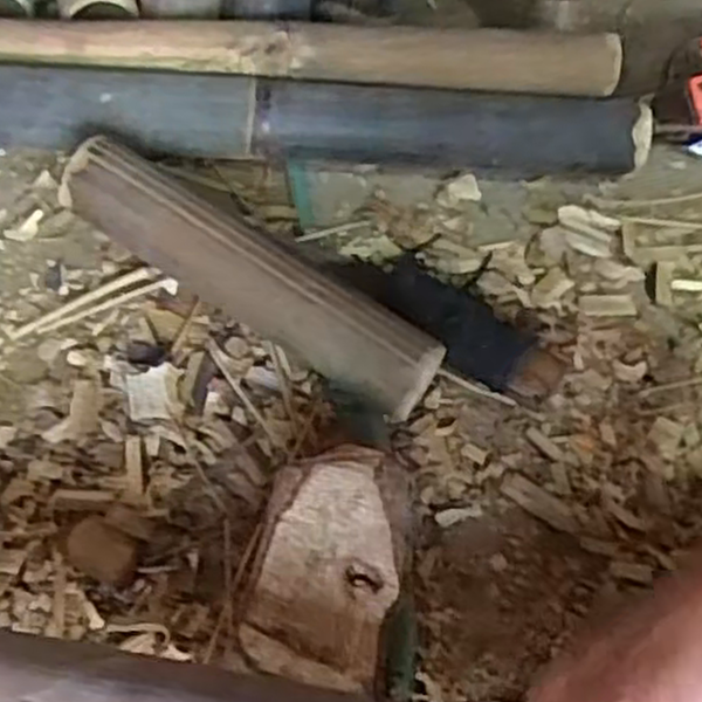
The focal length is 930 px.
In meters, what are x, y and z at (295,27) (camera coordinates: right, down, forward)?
(-0.038, -0.221, 0.634)

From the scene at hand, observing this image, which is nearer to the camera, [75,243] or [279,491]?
[279,491]

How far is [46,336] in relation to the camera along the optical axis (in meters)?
0.580

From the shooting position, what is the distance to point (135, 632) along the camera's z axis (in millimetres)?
486

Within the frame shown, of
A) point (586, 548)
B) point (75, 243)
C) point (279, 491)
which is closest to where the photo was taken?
point (279, 491)

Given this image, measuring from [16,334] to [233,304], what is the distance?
0.141 metres

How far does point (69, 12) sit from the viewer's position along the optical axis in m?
0.675

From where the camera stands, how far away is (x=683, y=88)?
73.6cm

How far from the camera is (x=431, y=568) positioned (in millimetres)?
531

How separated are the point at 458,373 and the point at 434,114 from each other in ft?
0.610

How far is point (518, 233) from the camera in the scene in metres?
0.662

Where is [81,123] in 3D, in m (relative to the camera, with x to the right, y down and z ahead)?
(-0.182, -0.153, 0.617)

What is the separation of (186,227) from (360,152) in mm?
153

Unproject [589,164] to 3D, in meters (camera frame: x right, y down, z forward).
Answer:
(0.167, -0.131, 0.666)

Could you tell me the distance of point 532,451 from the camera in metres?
0.580

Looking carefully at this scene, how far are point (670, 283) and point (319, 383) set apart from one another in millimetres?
257

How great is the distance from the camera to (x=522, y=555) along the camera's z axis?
1.787ft

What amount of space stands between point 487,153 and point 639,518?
26.6cm

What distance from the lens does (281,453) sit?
1.840ft

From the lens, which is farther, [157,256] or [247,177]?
[247,177]

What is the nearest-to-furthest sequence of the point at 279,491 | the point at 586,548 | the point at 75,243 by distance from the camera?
the point at 279,491 < the point at 586,548 < the point at 75,243

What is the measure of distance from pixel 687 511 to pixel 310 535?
0.234 metres

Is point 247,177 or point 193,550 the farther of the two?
point 247,177
